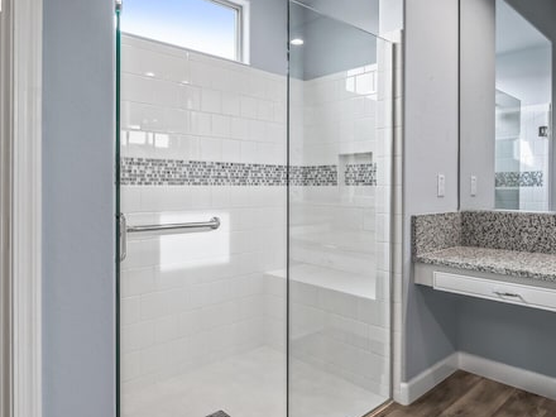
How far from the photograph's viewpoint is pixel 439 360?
7.97 ft

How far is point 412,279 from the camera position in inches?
87.8

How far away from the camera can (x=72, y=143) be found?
1065 mm

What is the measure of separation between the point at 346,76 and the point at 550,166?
124 centimetres

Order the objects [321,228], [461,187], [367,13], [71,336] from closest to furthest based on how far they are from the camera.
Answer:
[71,336]
[321,228]
[461,187]
[367,13]

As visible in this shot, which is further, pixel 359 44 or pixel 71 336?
pixel 359 44

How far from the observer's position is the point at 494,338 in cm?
244

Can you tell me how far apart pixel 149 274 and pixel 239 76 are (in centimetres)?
145

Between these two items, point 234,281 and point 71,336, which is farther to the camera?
point 234,281

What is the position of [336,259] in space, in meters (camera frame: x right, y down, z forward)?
(0.30, 0.26, 2.12)

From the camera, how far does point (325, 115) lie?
6.58ft

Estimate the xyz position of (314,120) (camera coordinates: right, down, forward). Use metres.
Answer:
(0.17, -0.42, 1.97)

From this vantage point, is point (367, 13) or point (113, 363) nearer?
point (113, 363)

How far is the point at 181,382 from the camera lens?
248 centimetres

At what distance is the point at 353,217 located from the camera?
2.14 metres

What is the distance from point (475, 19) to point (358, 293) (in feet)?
6.02

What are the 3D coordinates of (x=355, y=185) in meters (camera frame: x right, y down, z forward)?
(0.40, -0.12, 2.12)

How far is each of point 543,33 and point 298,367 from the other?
7.33ft

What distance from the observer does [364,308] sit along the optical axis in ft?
7.11

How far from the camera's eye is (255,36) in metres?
3.07

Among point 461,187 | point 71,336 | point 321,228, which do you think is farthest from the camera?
point 461,187

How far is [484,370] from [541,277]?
95cm

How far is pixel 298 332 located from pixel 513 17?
221 cm
